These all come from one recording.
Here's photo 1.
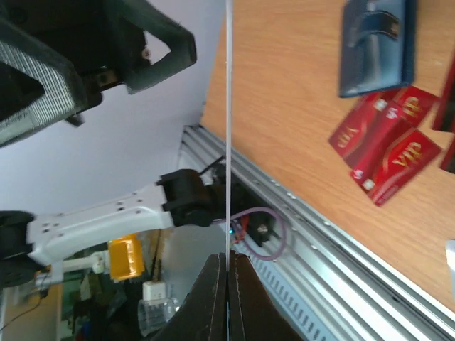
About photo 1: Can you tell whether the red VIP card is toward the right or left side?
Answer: right
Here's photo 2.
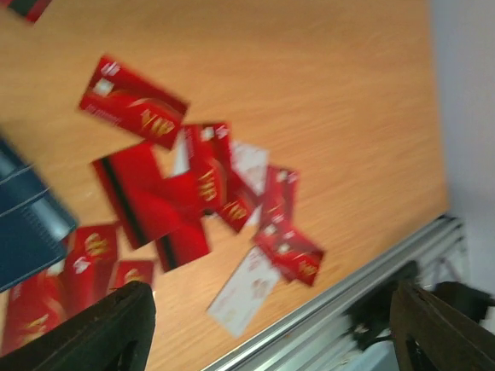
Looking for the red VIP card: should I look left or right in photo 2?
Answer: left
